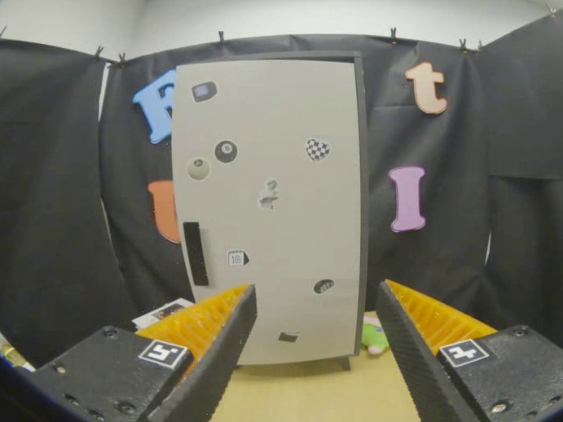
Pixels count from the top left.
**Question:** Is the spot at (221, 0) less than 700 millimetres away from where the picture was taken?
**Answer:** no

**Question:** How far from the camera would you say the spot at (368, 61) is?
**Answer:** roughly 37.7 inches

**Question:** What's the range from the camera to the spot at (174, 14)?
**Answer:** roughly 39.7 inches

